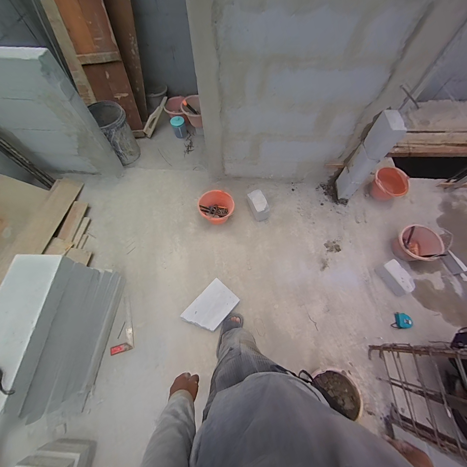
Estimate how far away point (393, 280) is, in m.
1.213
